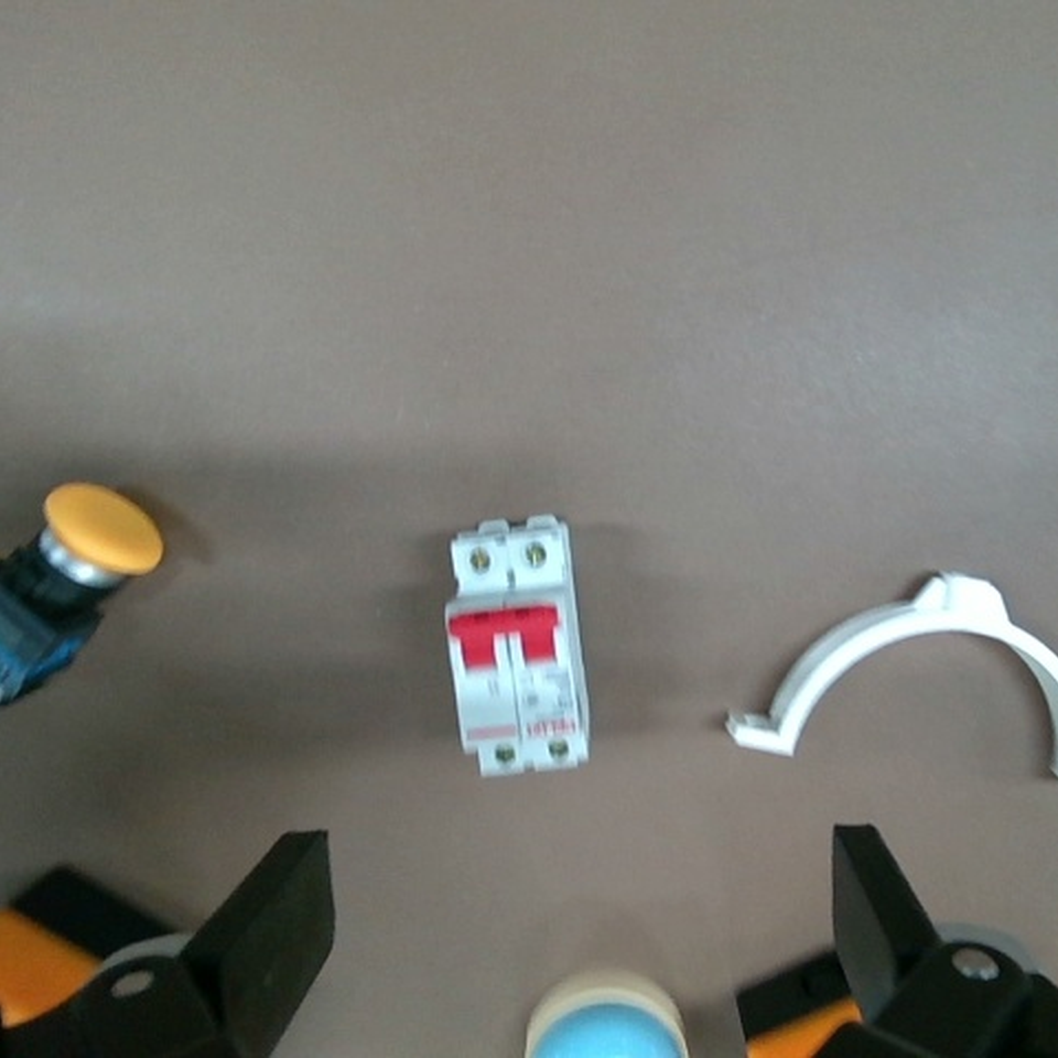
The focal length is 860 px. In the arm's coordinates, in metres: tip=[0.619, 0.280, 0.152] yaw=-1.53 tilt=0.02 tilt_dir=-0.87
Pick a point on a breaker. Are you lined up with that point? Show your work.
Breaker: at (516, 644)
Going straight down, the gripper lands at: (598, 653)
Offset right in the image ≈ -0.021 m
Offset up in the image ≈ 0.020 m
Image right, in the arm's axes = (cos(yaw), sin(yaw)) = (cos(-1.53), sin(-1.53)) = (0.041, -0.999)
Image up, in the arm's axes = (-sin(yaw), cos(yaw)) = (0.999, 0.041)
Move = offset right * image right + offset up * image up = -0.021 * (0.041, -0.999) + 0.020 * (0.999, 0.041) = (0.019, 0.022) m
New position = tip + move = (0.619, 0.280) + (0.019, 0.022) = (0.638, 0.302) m
Length of the move = sqrt(0.019^2 + 0.022^2) = 0.029 m
Lined up (within 0.02 m)? 0.029 >= 0.02, so no
